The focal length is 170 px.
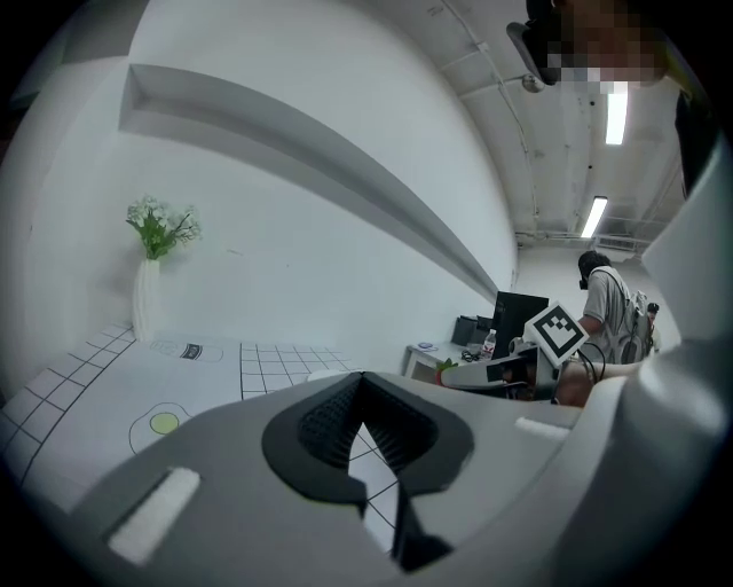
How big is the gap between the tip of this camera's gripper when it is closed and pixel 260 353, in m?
0.483

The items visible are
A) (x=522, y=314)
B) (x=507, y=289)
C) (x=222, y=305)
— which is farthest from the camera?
(x=507, y=289)

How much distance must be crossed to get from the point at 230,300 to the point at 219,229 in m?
0.212

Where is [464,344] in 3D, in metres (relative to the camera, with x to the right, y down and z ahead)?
(0.860, 0.472, 1.346)

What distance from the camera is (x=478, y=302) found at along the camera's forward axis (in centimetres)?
179.2

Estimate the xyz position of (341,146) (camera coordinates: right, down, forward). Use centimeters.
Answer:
(-7.6, -46.9, 46.3)

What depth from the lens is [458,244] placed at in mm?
1031

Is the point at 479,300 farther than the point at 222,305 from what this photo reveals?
Yes

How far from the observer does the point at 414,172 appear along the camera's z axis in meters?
0.635

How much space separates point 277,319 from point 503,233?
268.3 cm

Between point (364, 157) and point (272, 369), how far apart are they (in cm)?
70.6

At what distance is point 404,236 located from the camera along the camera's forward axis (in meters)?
0.863

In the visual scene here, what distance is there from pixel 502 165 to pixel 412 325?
7.946 feet

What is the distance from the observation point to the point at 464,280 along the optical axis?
1.431m

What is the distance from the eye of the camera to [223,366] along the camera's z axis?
0.322 m

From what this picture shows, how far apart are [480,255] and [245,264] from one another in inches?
60.88

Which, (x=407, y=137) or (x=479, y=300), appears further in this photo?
(x=479, y=300)

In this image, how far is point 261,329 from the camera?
1.682ft

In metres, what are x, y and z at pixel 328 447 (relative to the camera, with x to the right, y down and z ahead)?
(-0.018, 0.077, 0.067)

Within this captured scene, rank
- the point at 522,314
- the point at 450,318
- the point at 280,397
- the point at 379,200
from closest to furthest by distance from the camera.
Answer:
the point at 280,397
the point at 379,200
the point at 522,314
the point at 450,318

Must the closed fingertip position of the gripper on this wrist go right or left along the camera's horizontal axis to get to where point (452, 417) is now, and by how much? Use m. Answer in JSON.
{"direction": "right", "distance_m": 0.028}

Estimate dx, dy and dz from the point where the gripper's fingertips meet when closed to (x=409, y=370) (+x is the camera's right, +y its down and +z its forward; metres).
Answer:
(0.271, 0.458, 0.909)

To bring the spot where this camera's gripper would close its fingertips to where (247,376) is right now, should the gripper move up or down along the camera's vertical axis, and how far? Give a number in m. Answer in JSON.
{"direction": "down", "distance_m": 0.143}

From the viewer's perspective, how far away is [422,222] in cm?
88.4

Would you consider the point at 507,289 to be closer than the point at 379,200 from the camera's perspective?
No

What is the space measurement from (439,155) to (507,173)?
6.467ft

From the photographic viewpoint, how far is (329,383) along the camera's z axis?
0.298ft
